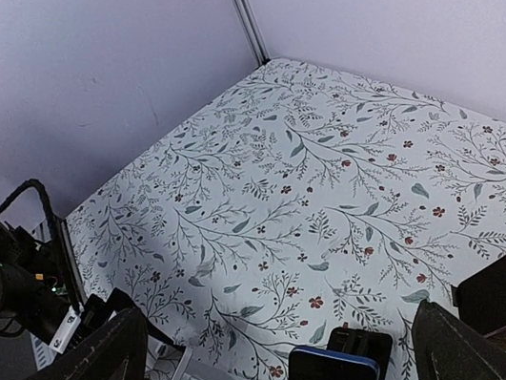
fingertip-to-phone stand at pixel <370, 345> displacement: Right by 95mm; down by 200mm; forward by 116mm.
